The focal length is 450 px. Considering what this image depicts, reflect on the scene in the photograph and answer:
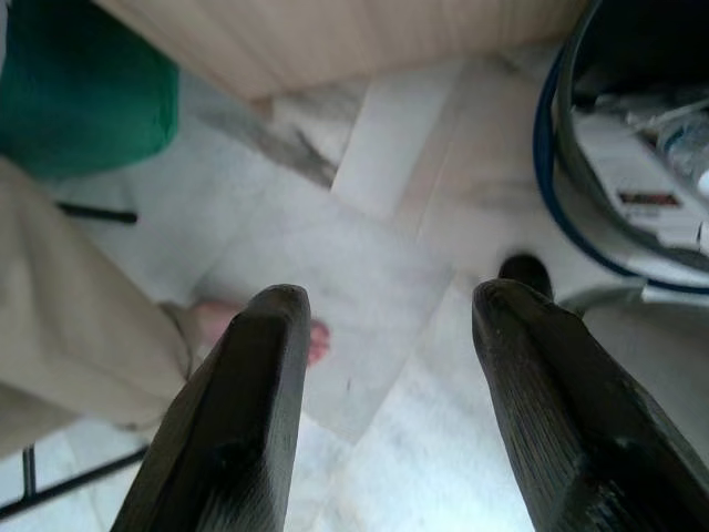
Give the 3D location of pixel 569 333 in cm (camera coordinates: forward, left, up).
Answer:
(7.1, -3.4, -1.1)

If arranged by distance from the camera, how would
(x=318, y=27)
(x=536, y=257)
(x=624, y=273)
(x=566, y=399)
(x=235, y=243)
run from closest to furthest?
(x=566, y=399)
(x=624, y=273)
(x=318, y=27)
(x=536, y=257)
(x=235, y=243)

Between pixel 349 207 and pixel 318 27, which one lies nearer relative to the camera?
pixel 318 27

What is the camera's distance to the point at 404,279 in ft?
2.169

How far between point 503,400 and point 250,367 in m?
0.051

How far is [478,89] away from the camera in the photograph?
2.101ft

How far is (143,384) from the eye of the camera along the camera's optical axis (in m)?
0.418

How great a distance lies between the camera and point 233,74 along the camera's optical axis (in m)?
0.594

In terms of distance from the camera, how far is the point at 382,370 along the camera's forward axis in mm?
662

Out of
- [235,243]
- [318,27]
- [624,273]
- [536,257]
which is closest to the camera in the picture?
[624,273]

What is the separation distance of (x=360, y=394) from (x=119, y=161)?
1.982 ft

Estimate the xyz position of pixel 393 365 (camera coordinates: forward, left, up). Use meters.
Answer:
(0.658, -0.052, -0.150)

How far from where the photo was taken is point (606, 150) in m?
0.437

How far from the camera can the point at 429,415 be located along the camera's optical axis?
64.2 cm

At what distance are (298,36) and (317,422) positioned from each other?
0.532 metres

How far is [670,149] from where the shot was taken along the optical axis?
1.434 ft

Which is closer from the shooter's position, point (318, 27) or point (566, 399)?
point (566, 399)

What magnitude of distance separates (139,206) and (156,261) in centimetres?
11.2

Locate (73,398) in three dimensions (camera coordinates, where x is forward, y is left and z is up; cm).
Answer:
(38.3, 24.4, -11.6)

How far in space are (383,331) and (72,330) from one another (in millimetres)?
420

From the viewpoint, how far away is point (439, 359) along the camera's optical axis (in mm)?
642

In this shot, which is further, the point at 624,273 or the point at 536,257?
the point at 536,257

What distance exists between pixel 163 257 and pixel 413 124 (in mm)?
503
